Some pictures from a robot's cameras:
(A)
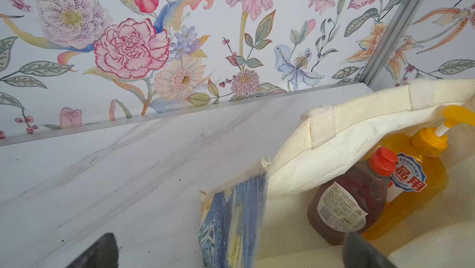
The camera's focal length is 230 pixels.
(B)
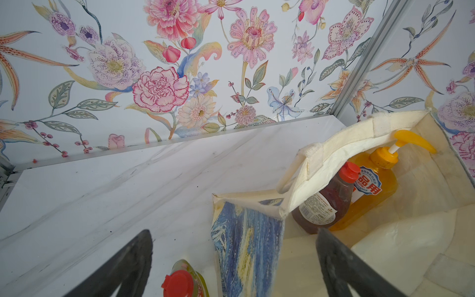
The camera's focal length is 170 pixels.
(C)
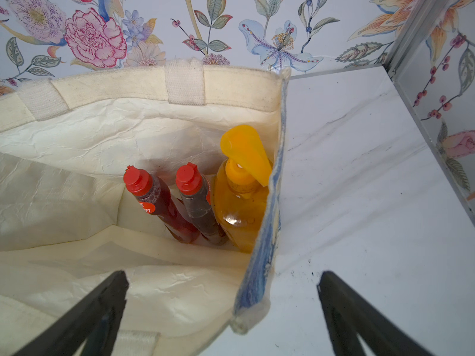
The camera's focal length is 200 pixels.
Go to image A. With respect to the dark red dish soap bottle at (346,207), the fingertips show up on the left side of the frame.
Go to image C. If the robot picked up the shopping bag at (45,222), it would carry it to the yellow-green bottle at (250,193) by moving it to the right in the frame.
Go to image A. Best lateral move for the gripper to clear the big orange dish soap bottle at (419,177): left.
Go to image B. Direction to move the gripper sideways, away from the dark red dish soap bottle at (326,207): left.
